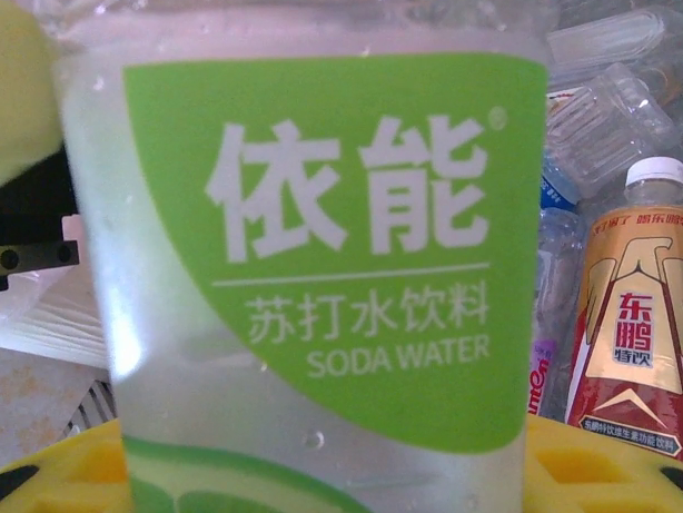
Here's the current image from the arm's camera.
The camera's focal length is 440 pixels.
What's the depth of the spot at pixel (585, 134) in this frame, in millimetres? Use a full sentence.
The scene depth at the spot at pixel (585, 134) is 276 millimeters.
Estimate, in the real 3D scene, the distance from the spot at pixel (91, 301) to the spot at pixel (12, 339). I need it in millimetres. Use a full sentence.
Measured point to point, the spot at pixel (91, 301) and the spot at pixel (12, 339) are 80 millimeters apart.
Looking at this photo, what's the depth of the spot at pixel (506, 304), in millimetres? Use a full sentence.
The distance between the lens and the spot at pixel (506, 304) is 51 millimeters.
Is the spot at pixel (347, 217) nearer to the point the photo was taken from than the spot at pixel (91, 301)?
Yes.
Quick one: depth of the spot at pixel (12, 339), in millimetres? Use a full sentence.
The distance between the lens and the spot at pixel (12, 339) is 425 millimeters.
How far off is the spot at pixel (157, 375) from whoever took this picture, in millimetres? Use a full sentence.
The camera is separated from the spot at pixel (157, 375) by 51 millimeters.
